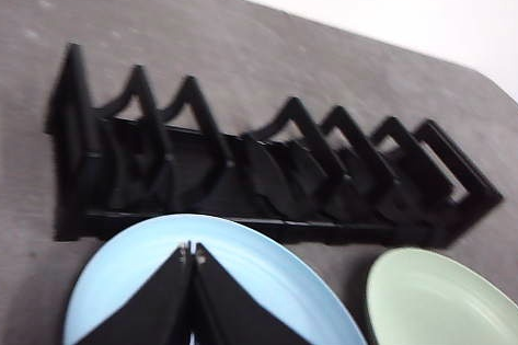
- Against the blue plate at pixel x=286, y=287, is the green plate at pixel x=429, y=306 positioned right or left in this shot?
- Right.
- Which vertical direction in the image should the gripper move in to line up with the blue plate at pixel x=286, y=287?
- Down.
- Considering only down and up in the image, which one brings the gripper closer to the green plate at pixel x=429, y=306?
- Down.
